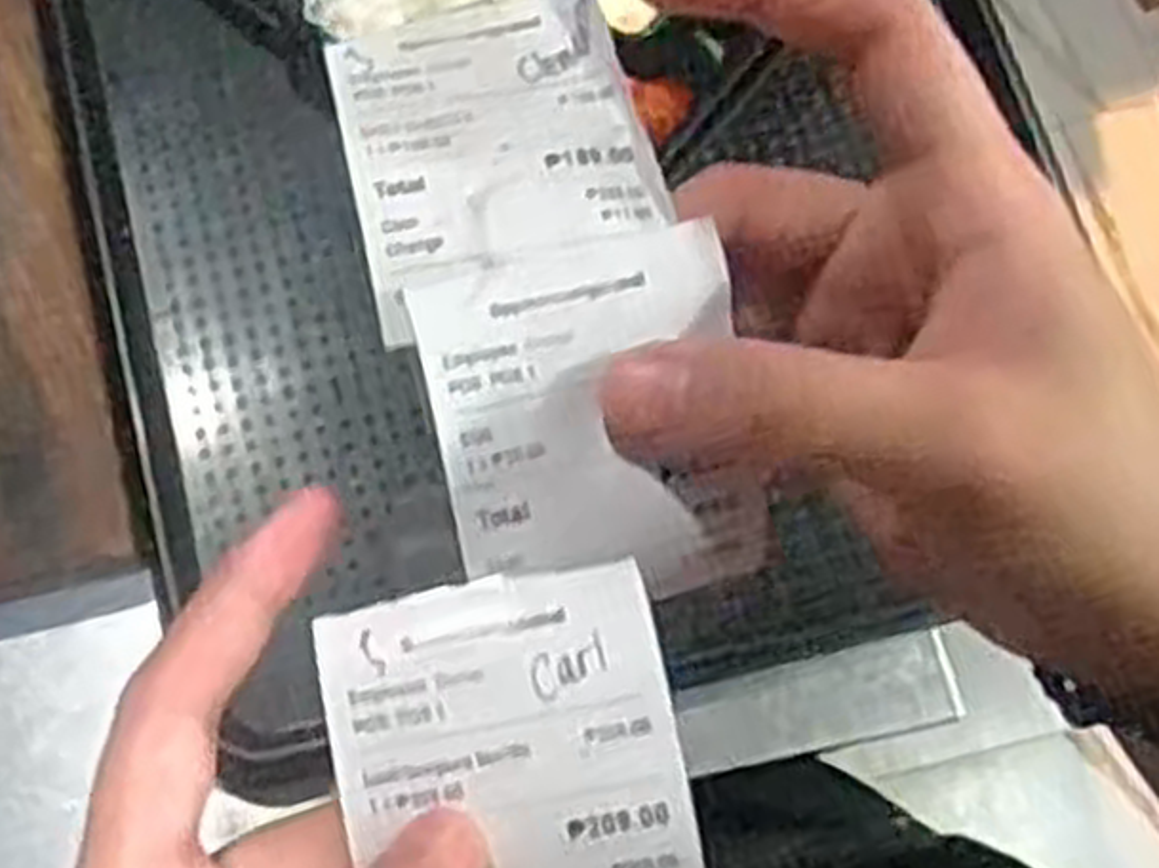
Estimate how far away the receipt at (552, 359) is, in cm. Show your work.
Edges: (578, 246), (659, 600)
True size ~ 6.4 cm
Size in the image = sqrt((659 - 578)**2 + (600 - 246)**2) = 363 px
Focal length ~ 1510 px
Depth = focal length * true size / size in the image = 1510 * 6.4 / 363 = 26.6 cm
